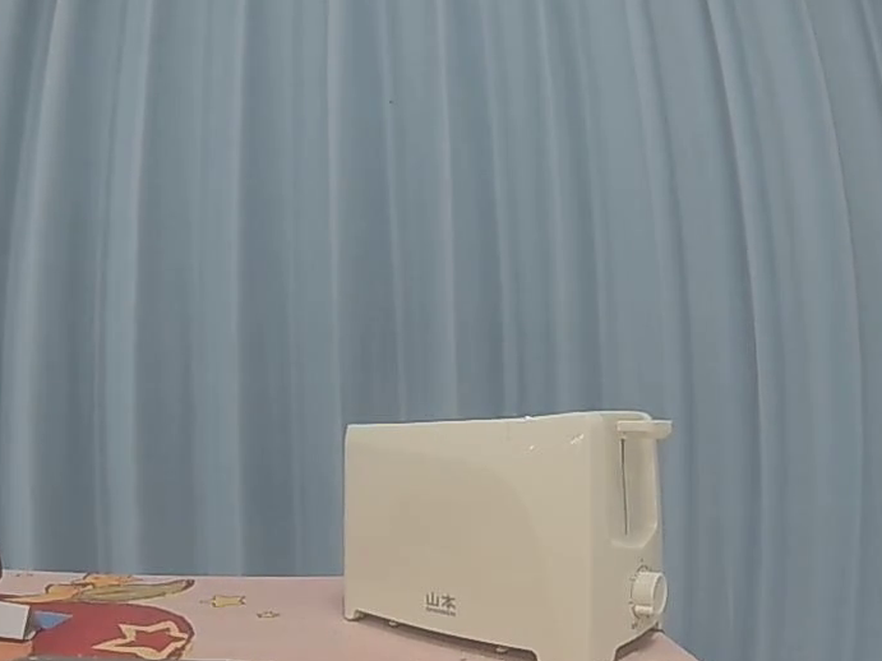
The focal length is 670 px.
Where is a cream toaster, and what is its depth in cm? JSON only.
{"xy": [484, 528], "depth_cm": 43.0}
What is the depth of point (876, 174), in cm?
115.7
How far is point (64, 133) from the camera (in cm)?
124.5
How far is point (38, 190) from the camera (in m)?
1.222
